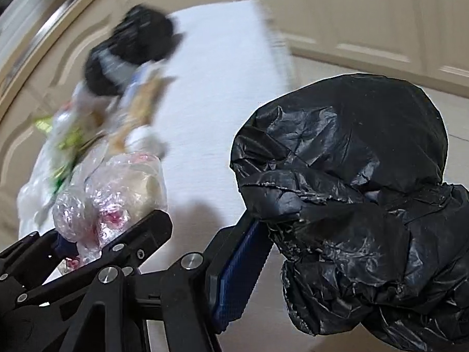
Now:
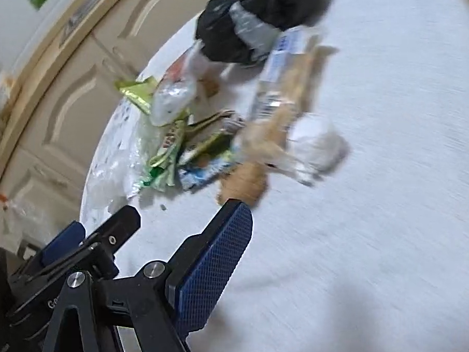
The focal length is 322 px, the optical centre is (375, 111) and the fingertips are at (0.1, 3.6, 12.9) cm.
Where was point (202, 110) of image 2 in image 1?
[91, 136]
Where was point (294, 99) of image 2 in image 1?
[136, 118]
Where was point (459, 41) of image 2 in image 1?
[249, 56]
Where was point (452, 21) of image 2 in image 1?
[248, 41]
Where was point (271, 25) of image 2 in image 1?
[131, 63]
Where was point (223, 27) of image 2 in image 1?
[97, 69]
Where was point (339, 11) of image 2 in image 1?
[185, 46]
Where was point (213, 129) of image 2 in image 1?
[92, 147]
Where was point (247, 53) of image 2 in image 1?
[115, 88]
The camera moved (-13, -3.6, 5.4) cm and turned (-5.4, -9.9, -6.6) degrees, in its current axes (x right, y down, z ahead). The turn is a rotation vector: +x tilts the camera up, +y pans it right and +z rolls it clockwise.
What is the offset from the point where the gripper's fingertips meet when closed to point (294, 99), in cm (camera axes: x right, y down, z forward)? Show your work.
Same point in image 1: (136, 118)
Lens distortion: too large to triangulate
Depth by eye ≈ 24.6 cm
Right of the camera = (x − centre x) × depth ÷ focal length = (294 − 375) × 24.6 ÷ 322 = -6.2 cm
Down from the camera = (y − centre y) × depth ÷ focal length = (99 − 111) × 24.6 ÷ 322 = -0.9 cm
Offset = (right, down, depth) − fingertips = (-6.2, -0.9, 24.6) − (0.1, 3.6, 12.9) = (-6.3, -4.5, 11.7) cm
Between the fingers? no
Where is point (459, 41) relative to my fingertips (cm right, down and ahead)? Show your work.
Same point in image 1: (249, 56)
Lens distortion: too large to triangulate
Depth by eye ≈ 24.9 cm
Right of the camera ≈ 6.8 cm
Down from the camera ≈ -5.6 cm
Offset = (right, down, depth) − fingertips = (6.8, -5.6, 24.9) − (0.1, 3.6, 12.9) = (6.7, -9.2, 12.0) cm
Between the fingers? no
